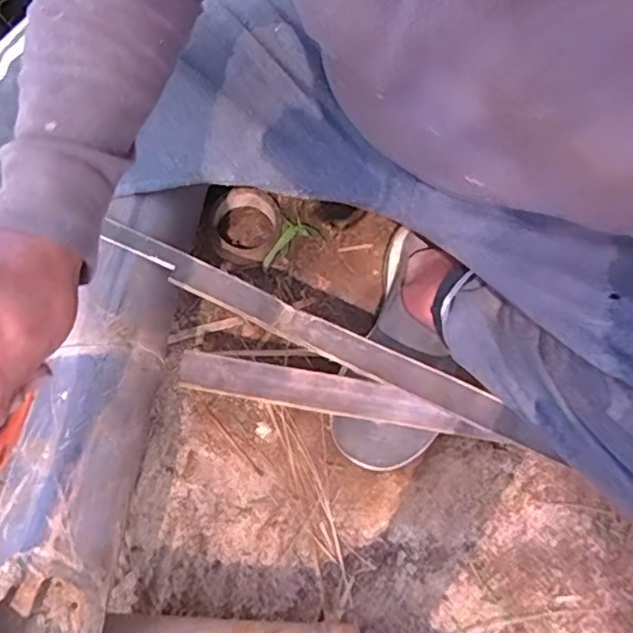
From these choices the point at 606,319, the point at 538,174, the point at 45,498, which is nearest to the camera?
the point at 538,174

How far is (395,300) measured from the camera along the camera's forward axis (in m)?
0.589

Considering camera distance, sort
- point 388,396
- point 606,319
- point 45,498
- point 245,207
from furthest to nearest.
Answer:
point 245,207
point 388,396
point 45,498
point 606,319

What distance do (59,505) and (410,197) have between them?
34.4 centimetres

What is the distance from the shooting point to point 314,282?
0.666 meters

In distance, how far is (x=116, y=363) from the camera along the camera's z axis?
0.466 meters

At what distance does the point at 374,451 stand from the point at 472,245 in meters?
0.239

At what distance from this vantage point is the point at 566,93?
0.733 ft

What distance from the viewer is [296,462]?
0.609 metres

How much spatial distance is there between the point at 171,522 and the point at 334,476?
0.166 meters

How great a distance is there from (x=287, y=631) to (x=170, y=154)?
1.335 ft

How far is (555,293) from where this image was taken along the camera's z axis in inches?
15.12

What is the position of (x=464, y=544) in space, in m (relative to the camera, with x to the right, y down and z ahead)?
(0.136, 0.213, 0.601)

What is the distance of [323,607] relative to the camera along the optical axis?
57.3 cm

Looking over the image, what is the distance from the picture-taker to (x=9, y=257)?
9.87 inches

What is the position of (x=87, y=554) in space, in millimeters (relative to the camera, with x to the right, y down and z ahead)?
(-163, 167, 417)

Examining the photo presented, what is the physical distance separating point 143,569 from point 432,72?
0.513m

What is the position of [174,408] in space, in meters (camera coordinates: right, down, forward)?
(-0.151, 0.095, 0.615)

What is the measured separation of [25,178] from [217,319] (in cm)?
37.8

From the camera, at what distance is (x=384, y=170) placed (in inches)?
17.67

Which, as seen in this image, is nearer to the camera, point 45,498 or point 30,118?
point 30,118

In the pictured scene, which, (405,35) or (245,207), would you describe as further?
(245,207)

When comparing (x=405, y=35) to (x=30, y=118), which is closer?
(x=405, y=35)
